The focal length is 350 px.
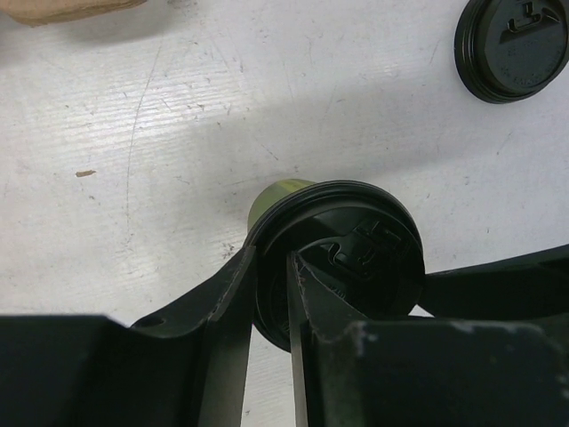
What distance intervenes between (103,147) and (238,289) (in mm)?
182

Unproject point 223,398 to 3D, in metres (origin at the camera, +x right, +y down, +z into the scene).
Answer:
(-0.014, 0.044, 0.084)

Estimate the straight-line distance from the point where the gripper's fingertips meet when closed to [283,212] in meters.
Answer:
0.021

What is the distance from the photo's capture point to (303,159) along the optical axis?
0.861ft

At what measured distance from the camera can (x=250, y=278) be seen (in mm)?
130

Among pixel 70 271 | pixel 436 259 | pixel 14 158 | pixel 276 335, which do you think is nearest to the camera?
pixel 276 335

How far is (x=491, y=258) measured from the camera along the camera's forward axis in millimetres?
318

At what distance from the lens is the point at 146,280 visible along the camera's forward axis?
26.1 cm

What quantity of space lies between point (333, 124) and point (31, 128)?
204mm

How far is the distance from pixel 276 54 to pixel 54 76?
0.469 ft

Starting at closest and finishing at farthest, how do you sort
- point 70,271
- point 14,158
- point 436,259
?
point 14,158, point 70,271, point 436,259

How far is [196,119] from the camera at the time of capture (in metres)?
0.241

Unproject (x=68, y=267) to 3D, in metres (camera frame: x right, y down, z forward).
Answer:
(-0.153, 0.036, 0.248)

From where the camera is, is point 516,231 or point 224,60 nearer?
point 224,60

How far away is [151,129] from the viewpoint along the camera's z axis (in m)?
0.237

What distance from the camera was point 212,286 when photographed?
10.0 centimetres

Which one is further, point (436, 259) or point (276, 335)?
point (436, 259)

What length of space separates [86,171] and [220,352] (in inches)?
8.07

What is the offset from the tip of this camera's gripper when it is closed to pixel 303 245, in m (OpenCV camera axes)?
(0.014, -0.005, 0.003)

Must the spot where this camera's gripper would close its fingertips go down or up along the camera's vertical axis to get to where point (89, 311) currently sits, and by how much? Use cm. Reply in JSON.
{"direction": "down", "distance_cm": 5.3}

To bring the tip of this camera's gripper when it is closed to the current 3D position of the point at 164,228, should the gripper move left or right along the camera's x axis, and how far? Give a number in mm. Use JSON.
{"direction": "left", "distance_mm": 81}

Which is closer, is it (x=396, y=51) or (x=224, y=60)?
(x=224, y=60)

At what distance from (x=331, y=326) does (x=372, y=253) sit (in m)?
0.092

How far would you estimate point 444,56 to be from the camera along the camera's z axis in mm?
264

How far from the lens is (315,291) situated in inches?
3.78

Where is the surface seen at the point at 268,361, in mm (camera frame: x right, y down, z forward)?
(-12, 123, 299)

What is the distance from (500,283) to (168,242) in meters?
0.209
